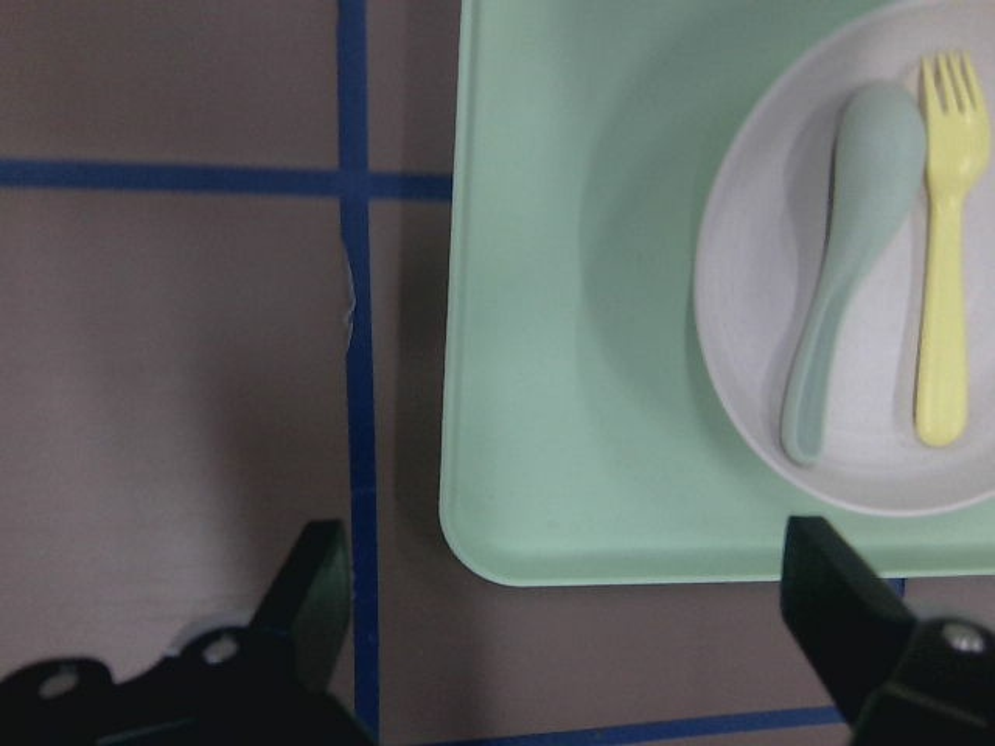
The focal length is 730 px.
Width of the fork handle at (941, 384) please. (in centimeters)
Around 1.7 cm
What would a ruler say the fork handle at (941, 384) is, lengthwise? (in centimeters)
Around 10.3 cm
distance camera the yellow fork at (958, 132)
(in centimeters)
Around 26.6 cm
